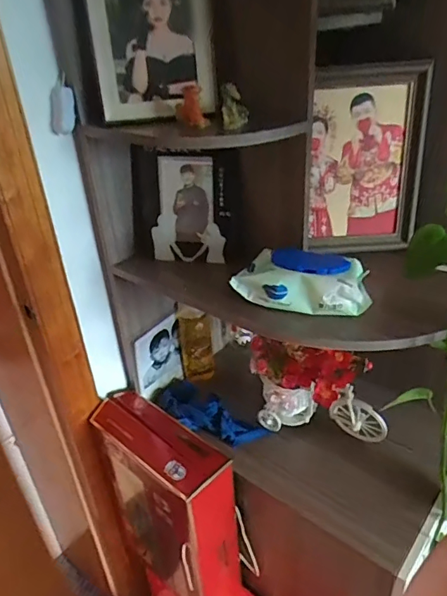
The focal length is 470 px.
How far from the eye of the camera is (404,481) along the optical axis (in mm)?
894

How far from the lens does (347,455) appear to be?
0.941 meters

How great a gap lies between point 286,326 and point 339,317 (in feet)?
0.249

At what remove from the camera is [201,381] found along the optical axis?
1.121 meters

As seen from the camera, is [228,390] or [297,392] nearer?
[297,392]

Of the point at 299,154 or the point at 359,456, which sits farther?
the point at 359,456

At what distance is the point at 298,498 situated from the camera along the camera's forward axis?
33.53 inches

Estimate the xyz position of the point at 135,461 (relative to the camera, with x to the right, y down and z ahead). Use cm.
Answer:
(-16.0, 29.8, 86.1)

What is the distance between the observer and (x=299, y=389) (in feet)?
3.000

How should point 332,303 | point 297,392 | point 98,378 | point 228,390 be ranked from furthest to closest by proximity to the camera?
point 228,390, point 98,378, point 297,392, point 332,303

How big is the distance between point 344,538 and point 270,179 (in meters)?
0.606

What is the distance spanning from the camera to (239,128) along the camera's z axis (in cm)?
66.6

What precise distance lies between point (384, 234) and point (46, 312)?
0.610 meters

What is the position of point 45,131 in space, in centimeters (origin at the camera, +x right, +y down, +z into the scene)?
(-27.3, -25.5, 72.6)

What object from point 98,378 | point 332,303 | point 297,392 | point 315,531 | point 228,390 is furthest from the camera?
point 228,390

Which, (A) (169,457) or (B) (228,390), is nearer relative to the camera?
(A) (169,457)

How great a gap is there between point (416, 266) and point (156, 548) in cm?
90.7

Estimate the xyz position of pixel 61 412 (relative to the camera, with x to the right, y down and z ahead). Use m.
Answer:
(-0.321, 0.228, 0.940)

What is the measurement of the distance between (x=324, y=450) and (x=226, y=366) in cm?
32.4

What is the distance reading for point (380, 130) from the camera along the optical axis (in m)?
0.726

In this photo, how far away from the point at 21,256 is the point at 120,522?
69.4 centimetres

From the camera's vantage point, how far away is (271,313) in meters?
0.683

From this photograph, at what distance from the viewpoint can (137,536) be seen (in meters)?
1.109
